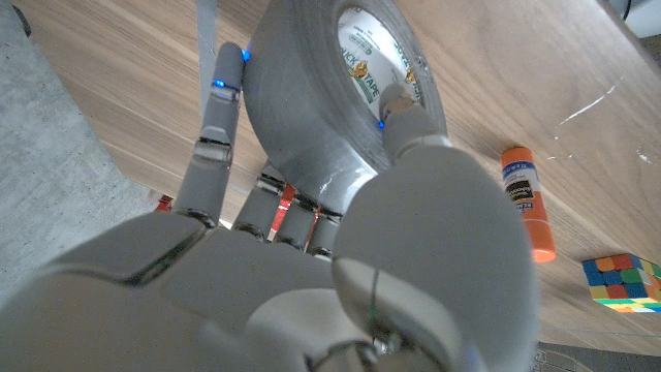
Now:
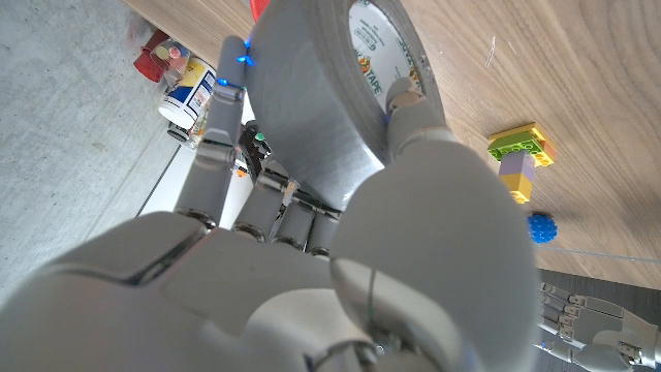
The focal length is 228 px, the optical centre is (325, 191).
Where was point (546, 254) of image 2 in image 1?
[545, 332]
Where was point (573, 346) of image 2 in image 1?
out of view
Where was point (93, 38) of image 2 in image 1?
[123, 210]
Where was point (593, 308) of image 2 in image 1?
out of view
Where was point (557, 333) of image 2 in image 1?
out of view
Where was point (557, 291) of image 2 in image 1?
out of view
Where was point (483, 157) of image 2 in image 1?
hidden
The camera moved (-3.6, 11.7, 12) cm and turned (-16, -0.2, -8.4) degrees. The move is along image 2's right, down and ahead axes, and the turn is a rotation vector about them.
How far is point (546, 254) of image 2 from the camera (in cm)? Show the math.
Same point in image 1: (545, 332)
Lens distortion: small, but non-square pixels can throw off triangulation
Depth ~ 72.4 cm
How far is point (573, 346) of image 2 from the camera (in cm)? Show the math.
Same point in image 1: out of view, so can't triangulate
Depth ~ 42.6 cm
